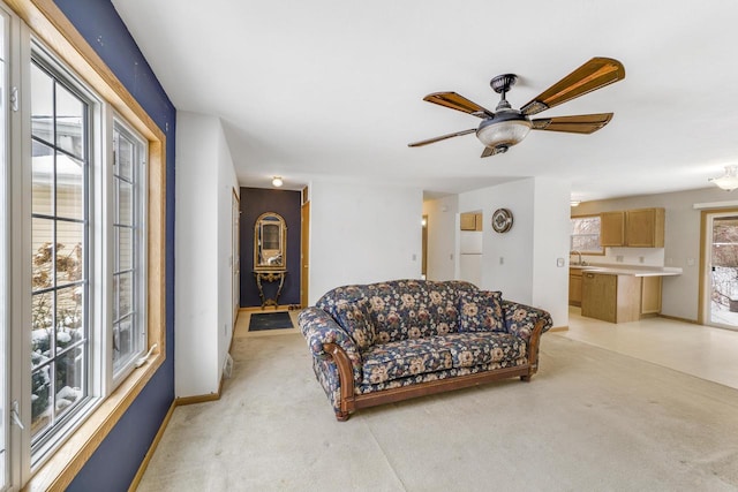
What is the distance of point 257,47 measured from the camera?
1636 mm

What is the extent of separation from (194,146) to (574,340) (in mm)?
4978

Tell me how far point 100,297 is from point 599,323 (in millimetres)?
6499

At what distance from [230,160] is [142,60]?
1735 mm

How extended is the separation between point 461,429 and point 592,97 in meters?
2.41

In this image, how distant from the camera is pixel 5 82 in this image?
0.91 m

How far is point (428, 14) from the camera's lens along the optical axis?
137 centimetres

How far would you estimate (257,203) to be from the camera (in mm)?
5867

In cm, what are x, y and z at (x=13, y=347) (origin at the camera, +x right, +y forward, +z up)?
(-104, 94, -30)

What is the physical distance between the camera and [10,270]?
92 cm

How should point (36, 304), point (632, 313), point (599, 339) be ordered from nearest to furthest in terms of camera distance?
point (36, 304) → point (599, 339) → point (632, 313)

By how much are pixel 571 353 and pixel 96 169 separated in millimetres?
4654

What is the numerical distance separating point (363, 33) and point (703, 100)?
234 centimetres

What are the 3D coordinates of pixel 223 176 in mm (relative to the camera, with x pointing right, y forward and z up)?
(-1295, 2855, 614)

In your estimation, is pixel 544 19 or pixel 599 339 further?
pixel 599 339

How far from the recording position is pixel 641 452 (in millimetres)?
2014

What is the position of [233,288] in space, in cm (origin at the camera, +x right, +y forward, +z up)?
(-187, 445, -59)

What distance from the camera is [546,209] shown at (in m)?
4.70

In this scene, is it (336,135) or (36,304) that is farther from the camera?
(336,135)

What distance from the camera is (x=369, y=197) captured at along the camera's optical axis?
562 cm

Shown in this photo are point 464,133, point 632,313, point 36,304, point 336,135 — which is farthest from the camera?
point 632,313

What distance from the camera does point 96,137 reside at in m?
1.48

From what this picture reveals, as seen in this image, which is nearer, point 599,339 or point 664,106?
point 664,106
